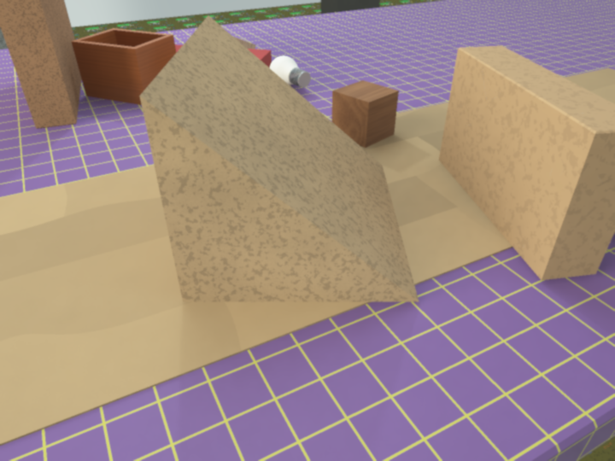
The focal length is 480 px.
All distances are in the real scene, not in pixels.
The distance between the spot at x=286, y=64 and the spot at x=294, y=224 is 32.9 cm.
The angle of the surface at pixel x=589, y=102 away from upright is 90°.
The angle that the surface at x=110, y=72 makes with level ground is 90°.
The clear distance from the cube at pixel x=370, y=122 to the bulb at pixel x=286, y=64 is 9.1 cm.
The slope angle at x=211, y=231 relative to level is 90°.
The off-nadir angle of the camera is 55°.
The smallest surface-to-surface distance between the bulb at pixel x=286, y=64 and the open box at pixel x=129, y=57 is 9.5 cm.
